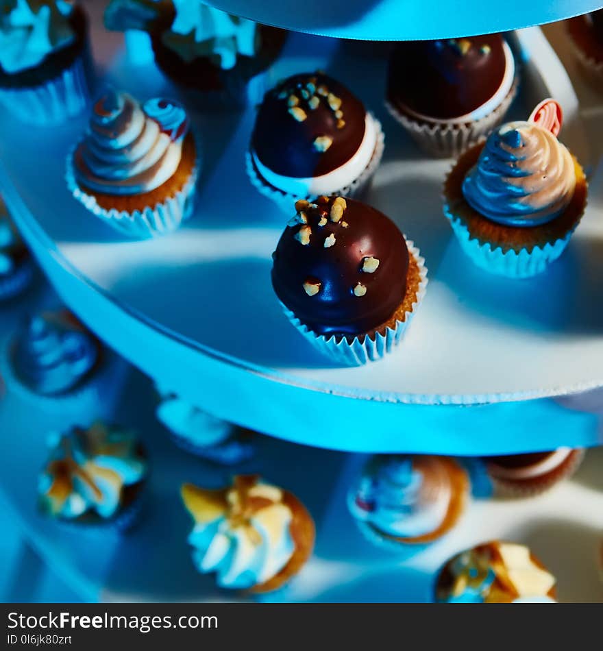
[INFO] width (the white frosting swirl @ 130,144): 5.4 cm.
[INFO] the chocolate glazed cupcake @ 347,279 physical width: 5.6 cm.
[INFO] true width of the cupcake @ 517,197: 5.6 cm.
